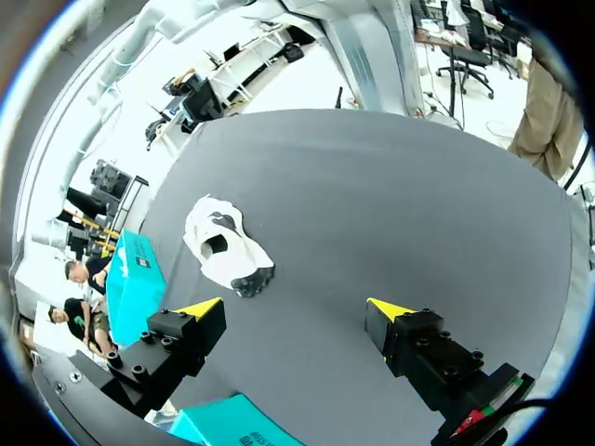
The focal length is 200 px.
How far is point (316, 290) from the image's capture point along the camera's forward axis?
0.29 metres

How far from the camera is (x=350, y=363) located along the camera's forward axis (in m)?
0.22

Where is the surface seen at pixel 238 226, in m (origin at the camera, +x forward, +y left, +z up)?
(0.405, 0.122, 0.003)

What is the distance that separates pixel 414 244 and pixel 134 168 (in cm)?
340.3

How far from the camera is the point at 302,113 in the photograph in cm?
48.3

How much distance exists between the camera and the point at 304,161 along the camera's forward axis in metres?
0.41

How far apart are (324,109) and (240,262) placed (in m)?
0.43

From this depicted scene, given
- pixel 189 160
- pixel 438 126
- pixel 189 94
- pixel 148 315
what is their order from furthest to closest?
pixel 189 94
pixel 189 160
pixel 148 315
pixel 438 126

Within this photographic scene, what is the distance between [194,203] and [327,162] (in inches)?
17.17

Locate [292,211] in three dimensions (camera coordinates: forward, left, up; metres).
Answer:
(0.370, 0.007, 0.031)

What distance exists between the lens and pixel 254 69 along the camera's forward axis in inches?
117.57

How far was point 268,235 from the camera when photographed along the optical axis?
0.38 m

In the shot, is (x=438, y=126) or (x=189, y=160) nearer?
(x=438, y=126)

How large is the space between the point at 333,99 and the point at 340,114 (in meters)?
1.56

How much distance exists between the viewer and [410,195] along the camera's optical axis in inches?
10.81

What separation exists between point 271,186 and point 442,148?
366mm

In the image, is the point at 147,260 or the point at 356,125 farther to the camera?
the point at 147,260

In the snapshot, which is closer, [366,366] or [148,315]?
[366,366]

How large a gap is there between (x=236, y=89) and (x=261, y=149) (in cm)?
303.1

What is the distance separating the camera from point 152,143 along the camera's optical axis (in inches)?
84.87

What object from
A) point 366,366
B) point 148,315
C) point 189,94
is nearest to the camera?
point 366,366

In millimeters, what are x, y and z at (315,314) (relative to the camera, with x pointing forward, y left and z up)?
(277, -30, -132)

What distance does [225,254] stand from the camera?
28.9 centimetres
